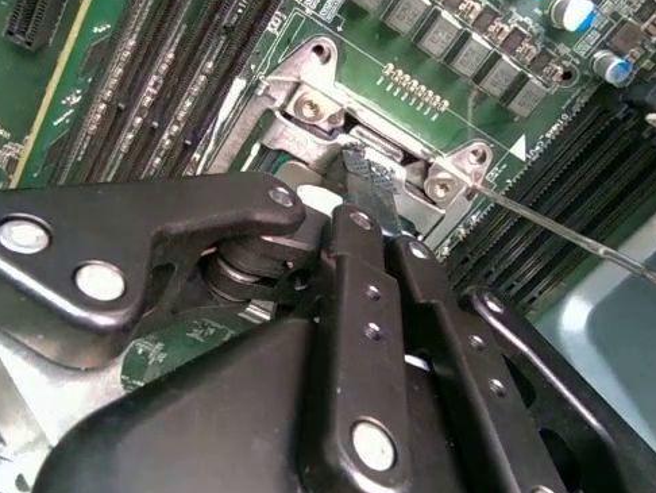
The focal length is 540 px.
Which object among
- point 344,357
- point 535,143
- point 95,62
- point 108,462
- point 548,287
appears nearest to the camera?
point 108,462

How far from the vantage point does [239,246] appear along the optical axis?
0.107 meters

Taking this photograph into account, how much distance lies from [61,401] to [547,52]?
14.1 cm

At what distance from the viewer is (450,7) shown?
5.37 inches

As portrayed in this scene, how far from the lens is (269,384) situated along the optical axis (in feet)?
0.238

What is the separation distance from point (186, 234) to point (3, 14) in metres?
0.096

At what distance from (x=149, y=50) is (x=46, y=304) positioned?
0.316ft

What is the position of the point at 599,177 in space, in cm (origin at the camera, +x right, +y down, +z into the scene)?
(8.3, -2.1, 16.4)

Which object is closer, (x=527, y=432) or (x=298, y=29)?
(x=527, y=432)

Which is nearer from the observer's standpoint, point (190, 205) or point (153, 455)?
point (153, 455)

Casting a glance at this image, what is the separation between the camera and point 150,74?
0.464 ft

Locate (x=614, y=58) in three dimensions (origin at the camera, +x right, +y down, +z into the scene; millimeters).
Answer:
(76, -50, 140)

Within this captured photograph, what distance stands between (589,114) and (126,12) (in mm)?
129

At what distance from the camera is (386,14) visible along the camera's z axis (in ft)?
0.431

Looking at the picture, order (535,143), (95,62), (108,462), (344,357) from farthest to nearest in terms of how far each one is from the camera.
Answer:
(535,143) → (95,62) → (344,357) → (108,462)

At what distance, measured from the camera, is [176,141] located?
153mm

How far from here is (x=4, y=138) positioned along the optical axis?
0.501 ft

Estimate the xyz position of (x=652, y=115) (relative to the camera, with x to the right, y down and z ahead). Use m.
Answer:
(0.087, -0.035, 0.144)

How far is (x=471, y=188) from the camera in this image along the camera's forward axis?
0.163m

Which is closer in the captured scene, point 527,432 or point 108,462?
point 108,462

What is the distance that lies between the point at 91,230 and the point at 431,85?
0.105 metres

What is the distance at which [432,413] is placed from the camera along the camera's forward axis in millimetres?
85
